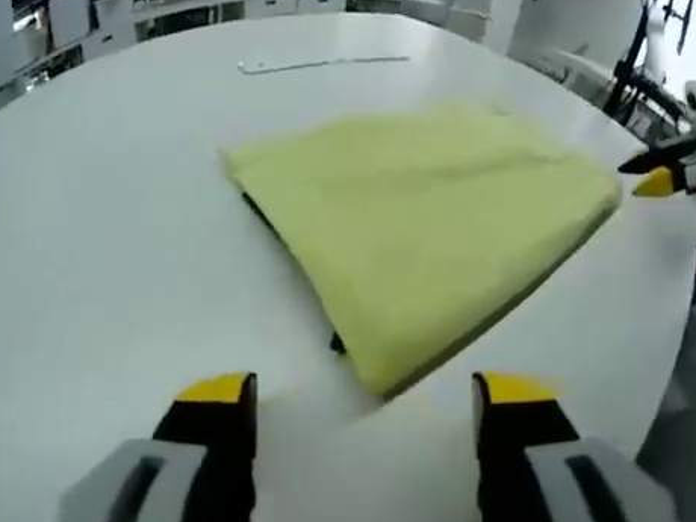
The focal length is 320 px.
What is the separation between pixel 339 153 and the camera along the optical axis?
257 millimetres

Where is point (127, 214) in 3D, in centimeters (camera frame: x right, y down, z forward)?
(-17.2, -3.4, 20.5)

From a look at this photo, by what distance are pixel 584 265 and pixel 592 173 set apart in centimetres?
17.7

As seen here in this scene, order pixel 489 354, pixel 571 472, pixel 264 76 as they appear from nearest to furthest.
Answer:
pixel 571 472, pixel 489 354, pixel 264 76

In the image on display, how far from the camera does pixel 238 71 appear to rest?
0.407m

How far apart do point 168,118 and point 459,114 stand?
34.7cm

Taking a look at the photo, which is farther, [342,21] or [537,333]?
[342,21]

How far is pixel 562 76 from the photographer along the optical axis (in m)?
2.185

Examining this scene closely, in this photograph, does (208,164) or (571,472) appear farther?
(208,164)

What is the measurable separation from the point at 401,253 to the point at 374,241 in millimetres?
18

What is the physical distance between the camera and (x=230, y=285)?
0.582 feet

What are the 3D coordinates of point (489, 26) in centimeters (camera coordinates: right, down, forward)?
(178.8, -298.0, 297.0)

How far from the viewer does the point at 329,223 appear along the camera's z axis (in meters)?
0.202

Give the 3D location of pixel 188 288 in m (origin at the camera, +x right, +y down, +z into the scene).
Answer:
(-0.095, 0.017, 0.173)

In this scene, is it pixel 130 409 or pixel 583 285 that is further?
pixel 583 285

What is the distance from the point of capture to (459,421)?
13.6 centimetres

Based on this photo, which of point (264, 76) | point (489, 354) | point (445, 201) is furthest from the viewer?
point (264, 76)

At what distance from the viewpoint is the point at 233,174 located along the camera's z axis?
23.8 cm

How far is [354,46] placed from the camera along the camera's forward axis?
53.6 centimetres

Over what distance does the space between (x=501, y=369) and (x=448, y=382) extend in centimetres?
3.3

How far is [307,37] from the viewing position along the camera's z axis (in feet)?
1.885

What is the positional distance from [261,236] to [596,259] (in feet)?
0.885

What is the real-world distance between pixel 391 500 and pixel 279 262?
0.474 feet
